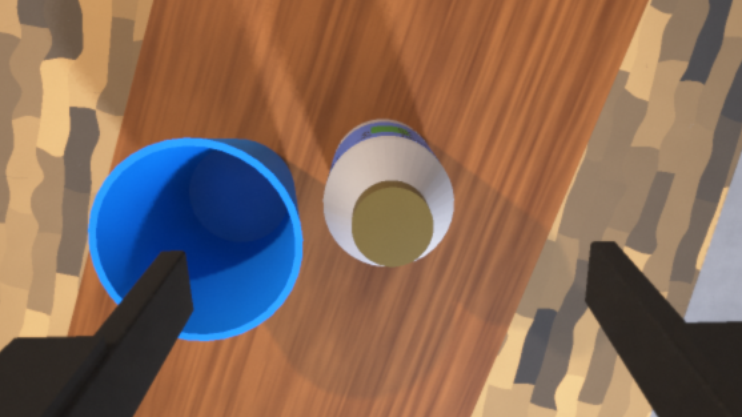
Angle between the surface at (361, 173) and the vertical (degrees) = 32
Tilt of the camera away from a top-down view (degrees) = 14
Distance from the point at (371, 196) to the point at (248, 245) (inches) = 5
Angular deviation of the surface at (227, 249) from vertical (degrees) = 8
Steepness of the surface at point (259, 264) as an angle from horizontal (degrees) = 82
